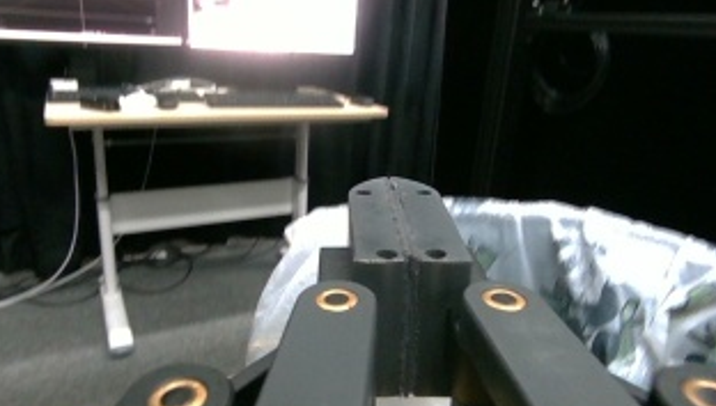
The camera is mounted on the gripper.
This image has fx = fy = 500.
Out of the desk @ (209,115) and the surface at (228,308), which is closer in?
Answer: the desk @ (209,115)
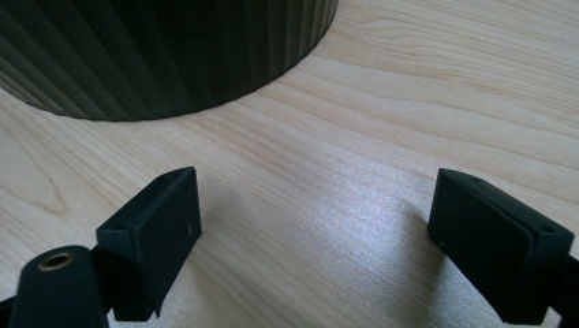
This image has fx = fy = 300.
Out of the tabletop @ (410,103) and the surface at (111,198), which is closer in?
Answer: the surface at (111,198)
